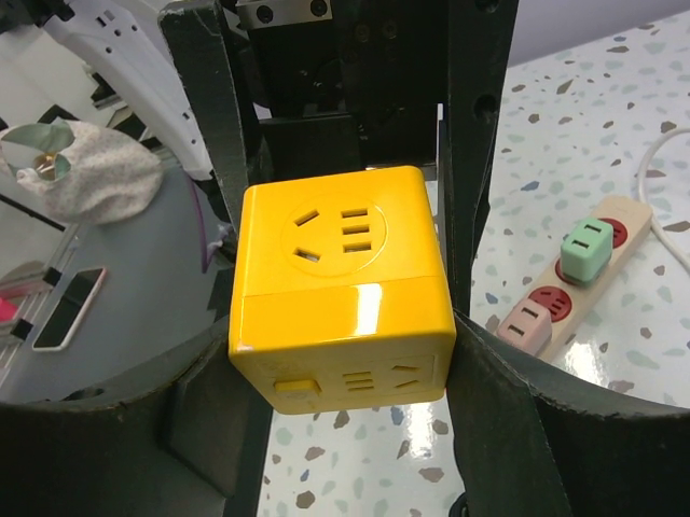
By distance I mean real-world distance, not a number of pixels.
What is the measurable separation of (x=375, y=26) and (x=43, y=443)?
145 millimetres

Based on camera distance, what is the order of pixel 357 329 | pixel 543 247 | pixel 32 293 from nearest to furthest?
1. pixel 357 329
2. pixel 543 247
3. pixel 32 293

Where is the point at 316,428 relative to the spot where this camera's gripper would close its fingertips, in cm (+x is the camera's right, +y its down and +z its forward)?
(-3.6, 14.5, 27.1)

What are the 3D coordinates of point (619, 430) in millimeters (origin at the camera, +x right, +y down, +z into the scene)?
(31, 19, 48)

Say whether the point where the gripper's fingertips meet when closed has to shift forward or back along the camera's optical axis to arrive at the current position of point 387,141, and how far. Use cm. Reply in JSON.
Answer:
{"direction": "forward", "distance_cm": 2.9}

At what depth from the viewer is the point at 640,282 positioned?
1.248 feet

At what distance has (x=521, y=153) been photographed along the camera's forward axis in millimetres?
527

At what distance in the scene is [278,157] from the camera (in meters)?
0.178

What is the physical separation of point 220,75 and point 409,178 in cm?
7.3

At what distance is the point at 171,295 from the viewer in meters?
0.621

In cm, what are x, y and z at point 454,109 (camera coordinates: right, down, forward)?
(3.3, -5.1, 13.9)

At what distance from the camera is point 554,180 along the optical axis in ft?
1.586

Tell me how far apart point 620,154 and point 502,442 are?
0.494 metres

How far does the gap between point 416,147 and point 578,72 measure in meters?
0.528

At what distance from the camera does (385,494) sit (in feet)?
1.184

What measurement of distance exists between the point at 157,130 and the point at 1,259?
206.3 centimetres

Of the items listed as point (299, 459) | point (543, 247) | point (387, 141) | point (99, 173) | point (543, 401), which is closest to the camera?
point (543, 401)

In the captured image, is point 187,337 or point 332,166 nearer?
point 332,166

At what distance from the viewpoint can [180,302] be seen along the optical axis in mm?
605

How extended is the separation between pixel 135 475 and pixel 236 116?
0.116 m

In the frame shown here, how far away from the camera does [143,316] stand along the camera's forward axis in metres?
0.621

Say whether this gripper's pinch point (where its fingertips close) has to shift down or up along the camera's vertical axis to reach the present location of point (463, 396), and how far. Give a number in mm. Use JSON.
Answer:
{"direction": "down", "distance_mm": 19}

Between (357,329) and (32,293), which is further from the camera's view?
(32,293)

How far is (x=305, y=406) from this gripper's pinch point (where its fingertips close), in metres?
0.034

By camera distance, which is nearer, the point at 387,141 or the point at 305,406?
the point at 305,406

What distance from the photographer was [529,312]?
325 millimetres

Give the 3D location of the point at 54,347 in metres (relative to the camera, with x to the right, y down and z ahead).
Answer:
(-0.470, 0.130, 0.658)
